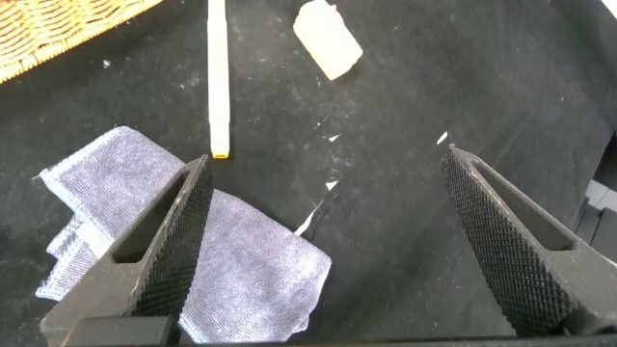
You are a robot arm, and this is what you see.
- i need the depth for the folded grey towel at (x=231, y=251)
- I'd say 20.9 cm.
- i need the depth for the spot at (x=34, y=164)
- I'd say 20.7 cm.
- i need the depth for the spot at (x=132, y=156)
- I'd say 20.5 cm.
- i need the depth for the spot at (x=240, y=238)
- I'd say 21.1 cm.
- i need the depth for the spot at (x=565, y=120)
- I'd say 41.6 cm.
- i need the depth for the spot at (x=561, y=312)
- I'd say 6.6 cm.
